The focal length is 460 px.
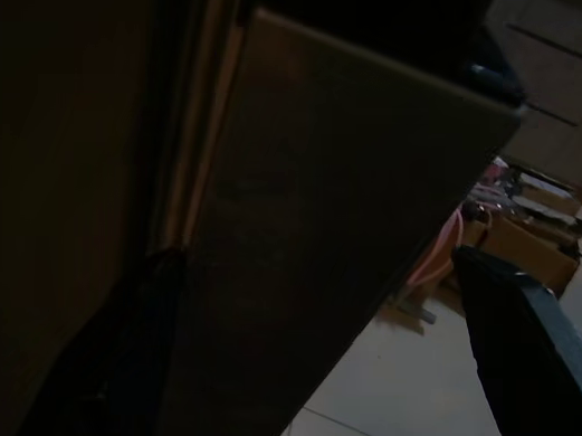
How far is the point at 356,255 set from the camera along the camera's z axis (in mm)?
108

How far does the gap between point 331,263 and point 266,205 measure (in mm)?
24

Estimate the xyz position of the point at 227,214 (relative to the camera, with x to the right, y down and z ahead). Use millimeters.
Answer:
(-14, -1, 99)

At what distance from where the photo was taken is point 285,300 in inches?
4.64

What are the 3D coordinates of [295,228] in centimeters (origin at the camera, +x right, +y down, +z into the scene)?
(0.1, 0.2, 10.1)

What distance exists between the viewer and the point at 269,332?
12.7cm

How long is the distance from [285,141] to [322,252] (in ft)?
0.103

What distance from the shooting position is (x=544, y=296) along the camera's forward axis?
82 millimetres

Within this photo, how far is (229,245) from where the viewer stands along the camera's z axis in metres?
0.105

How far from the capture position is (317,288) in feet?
0.378

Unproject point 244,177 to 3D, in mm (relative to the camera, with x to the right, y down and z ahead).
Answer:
(-9, -8, 92)

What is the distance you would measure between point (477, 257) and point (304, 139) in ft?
0.164

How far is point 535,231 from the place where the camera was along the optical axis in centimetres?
104.3

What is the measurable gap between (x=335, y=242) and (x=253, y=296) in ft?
0.091

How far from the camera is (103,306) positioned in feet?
0.265

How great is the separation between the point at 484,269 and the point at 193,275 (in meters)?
0.067

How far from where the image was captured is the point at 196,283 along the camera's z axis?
0.113 meters

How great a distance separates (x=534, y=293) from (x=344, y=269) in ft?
0.139
